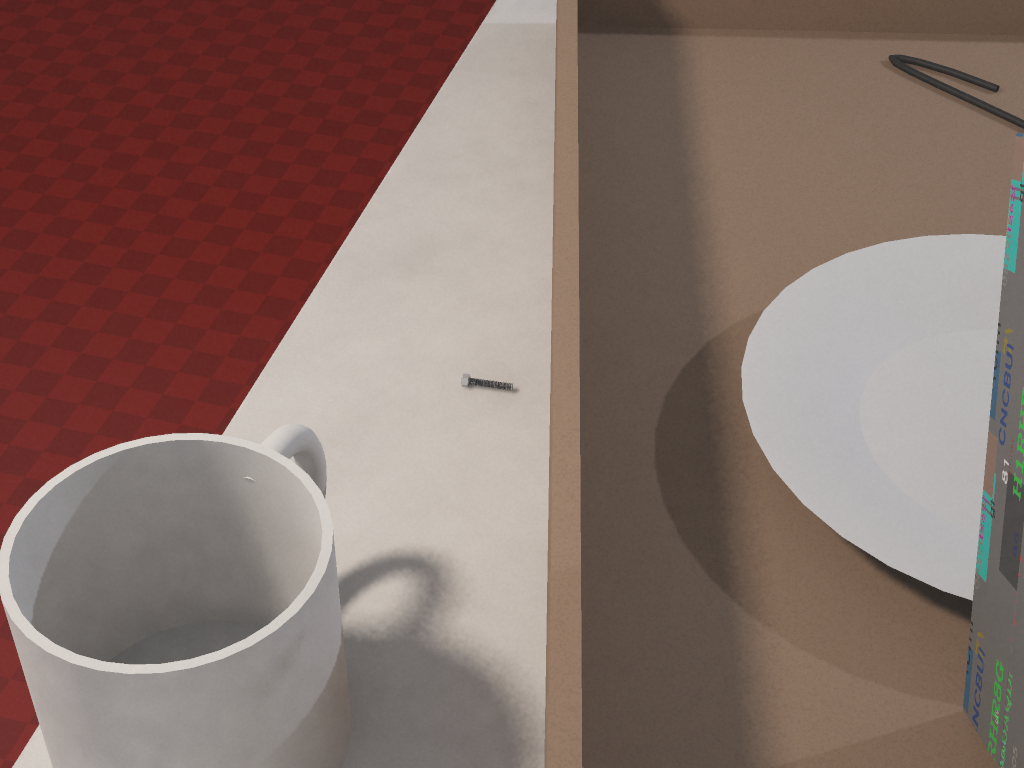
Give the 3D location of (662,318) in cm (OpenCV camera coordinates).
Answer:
(6.2, -2.7, 64.1)

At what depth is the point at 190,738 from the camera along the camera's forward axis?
0.412 metres

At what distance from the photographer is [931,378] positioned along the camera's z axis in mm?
606

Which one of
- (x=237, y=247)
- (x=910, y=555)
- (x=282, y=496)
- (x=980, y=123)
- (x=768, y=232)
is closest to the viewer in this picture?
(x=282, y=496)

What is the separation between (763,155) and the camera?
0.737 m

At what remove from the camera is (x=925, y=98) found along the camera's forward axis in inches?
30.69

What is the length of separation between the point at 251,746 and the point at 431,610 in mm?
110

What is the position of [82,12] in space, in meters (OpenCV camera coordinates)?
(-0.647, -0.560, 2.335)

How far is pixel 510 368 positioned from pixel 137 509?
7.52 inches

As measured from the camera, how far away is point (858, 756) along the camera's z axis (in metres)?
0.475

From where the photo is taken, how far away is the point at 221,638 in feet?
1.664

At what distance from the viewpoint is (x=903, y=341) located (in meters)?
0.623

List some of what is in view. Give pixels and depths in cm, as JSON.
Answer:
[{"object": "mug", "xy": [180, 591], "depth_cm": 50.1}]

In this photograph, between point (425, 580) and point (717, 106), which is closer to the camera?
point (425, 580)

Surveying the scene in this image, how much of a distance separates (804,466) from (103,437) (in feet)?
3.896

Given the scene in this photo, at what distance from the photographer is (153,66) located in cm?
221.1

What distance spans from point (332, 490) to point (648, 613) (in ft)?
0.416

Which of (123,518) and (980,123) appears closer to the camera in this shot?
(123,518)
